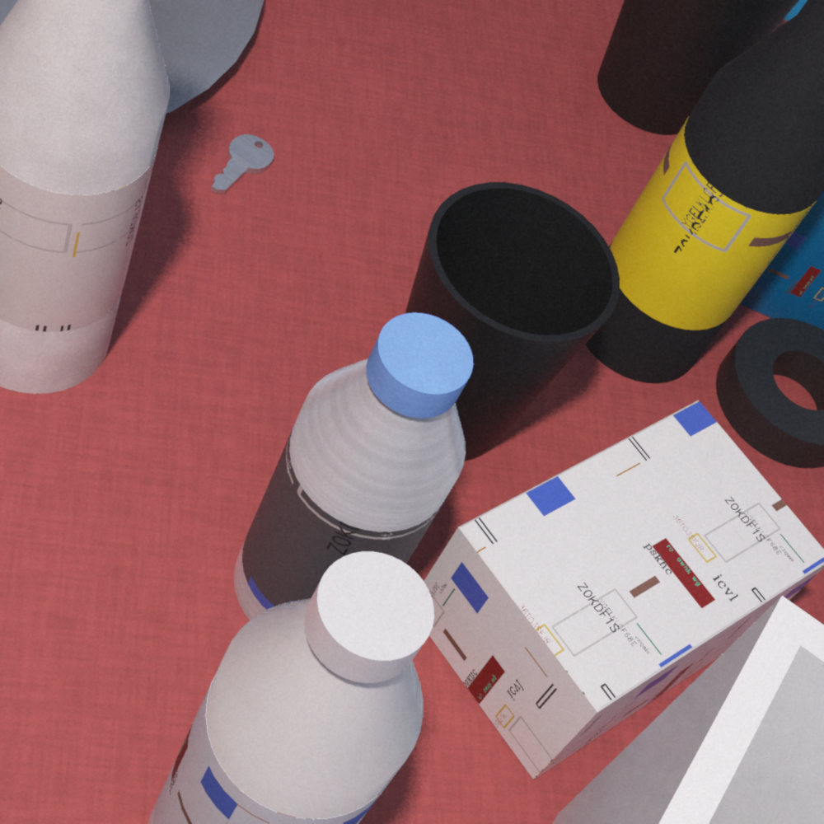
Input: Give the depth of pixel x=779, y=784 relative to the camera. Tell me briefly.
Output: 18.7 inches from the camera.
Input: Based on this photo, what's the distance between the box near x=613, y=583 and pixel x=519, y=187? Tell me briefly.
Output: roughly 6.1 inches
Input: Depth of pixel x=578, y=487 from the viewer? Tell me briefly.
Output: Estimated at 22.8 inches.
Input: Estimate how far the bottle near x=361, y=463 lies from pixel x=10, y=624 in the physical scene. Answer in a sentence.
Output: The distance is about 5.8 inches.
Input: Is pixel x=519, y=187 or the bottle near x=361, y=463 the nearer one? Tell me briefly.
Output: the bottle near x=361, y=463
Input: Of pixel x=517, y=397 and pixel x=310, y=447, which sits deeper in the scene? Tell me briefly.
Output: Probably pixel x=517, y=397.
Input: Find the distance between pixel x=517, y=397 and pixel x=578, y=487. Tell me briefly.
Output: Just about 1.8 inches.
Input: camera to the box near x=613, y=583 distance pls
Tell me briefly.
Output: 22.0 inches or so.
